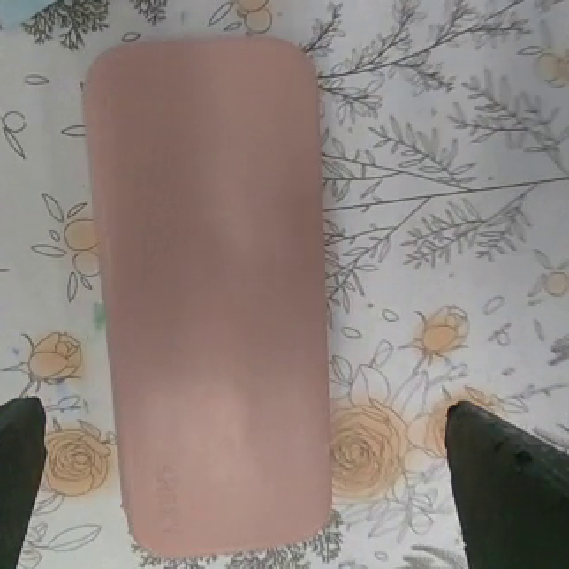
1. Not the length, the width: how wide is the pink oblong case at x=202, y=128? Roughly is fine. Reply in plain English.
I'd put it at 68 millimetres.
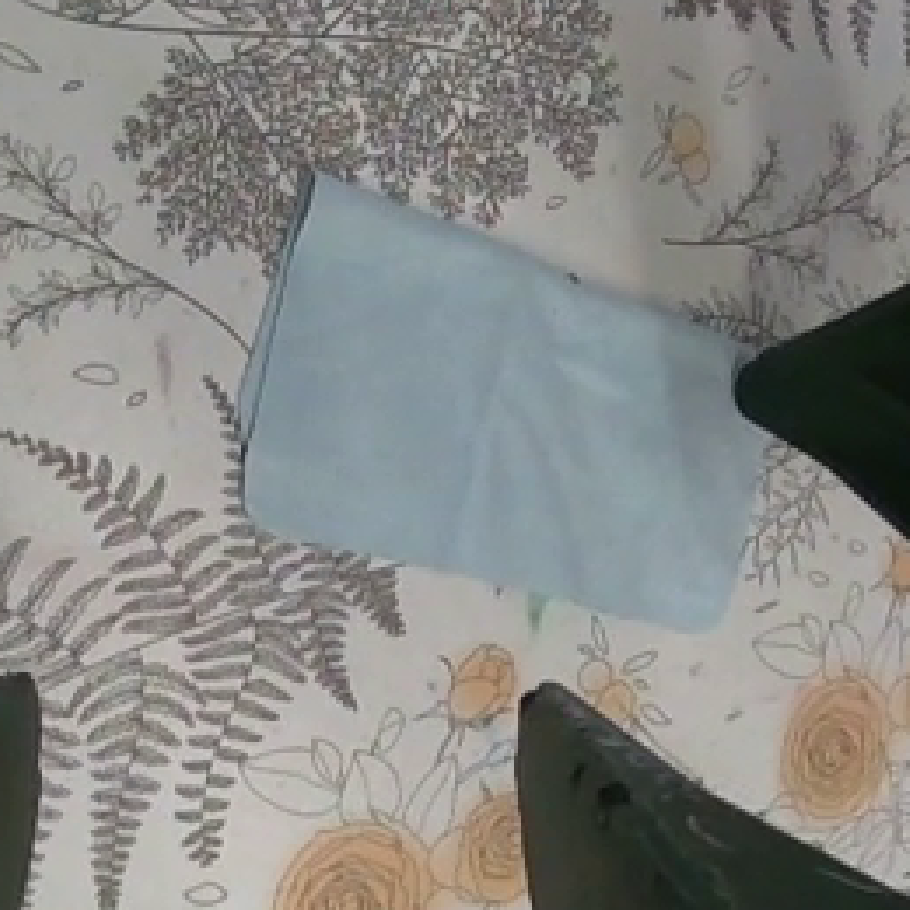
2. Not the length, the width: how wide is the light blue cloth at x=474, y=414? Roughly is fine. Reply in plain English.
I'd put it at 69 millimetres.
